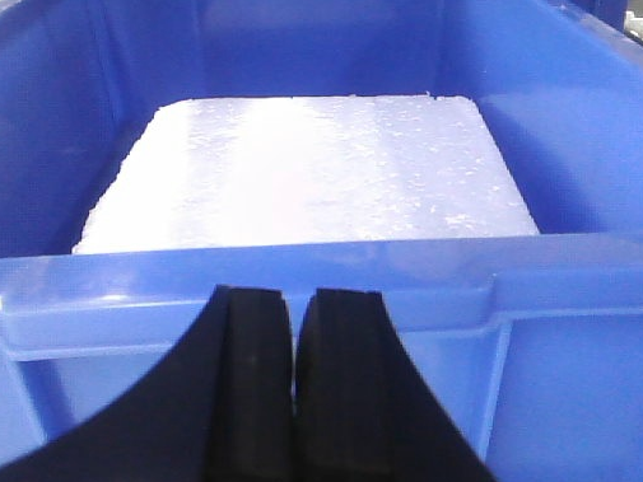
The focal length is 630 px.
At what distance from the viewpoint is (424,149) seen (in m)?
0.409

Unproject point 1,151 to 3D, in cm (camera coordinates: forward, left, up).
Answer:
(34.8, 18.4, 5.1)

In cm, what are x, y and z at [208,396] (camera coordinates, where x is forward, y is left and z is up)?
(8.1, 1.5, -2.0)

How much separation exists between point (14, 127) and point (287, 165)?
16.8 cm

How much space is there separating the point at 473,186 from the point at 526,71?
83 millimetres

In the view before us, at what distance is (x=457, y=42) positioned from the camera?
1.731 feet

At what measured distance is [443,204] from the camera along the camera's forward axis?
0.353 meters

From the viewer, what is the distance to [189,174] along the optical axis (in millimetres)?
387

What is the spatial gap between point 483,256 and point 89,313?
10.4 centimetres

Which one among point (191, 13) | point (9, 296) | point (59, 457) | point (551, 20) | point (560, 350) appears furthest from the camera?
point (191, 13)

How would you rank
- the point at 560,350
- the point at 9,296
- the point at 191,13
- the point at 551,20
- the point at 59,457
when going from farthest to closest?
the point at 191,13, the point at 551,20, the point at 560,350, the point at 9,296, the point at 59,457

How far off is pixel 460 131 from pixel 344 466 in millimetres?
380

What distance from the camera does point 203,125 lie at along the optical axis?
450mm

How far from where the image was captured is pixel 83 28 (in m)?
0.505

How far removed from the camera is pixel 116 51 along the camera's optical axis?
56.6cm

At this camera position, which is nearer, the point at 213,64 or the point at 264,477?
the point at 264,477

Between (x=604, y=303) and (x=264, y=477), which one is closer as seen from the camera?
(x=264, y=477)

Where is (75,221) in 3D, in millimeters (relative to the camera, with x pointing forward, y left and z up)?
(450, 180, 14)

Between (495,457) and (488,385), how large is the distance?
4.2 centimetres

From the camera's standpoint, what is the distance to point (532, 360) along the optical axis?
19.6cm

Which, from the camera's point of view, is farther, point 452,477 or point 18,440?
point 18,440

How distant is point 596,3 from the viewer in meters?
0.601

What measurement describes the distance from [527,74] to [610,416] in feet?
0.765
